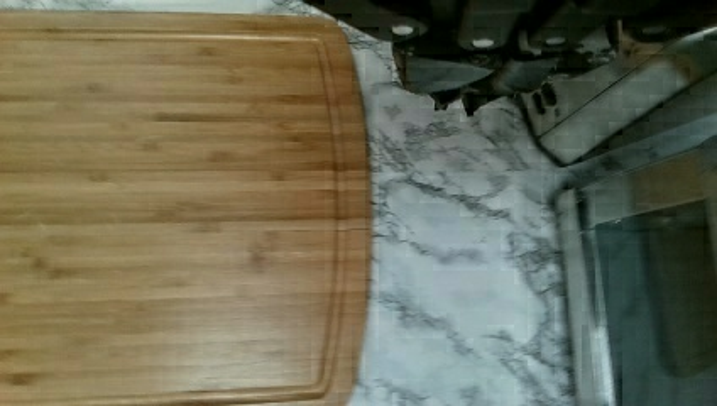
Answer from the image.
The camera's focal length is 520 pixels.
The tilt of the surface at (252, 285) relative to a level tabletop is 1 deg.
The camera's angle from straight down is 13 deg.
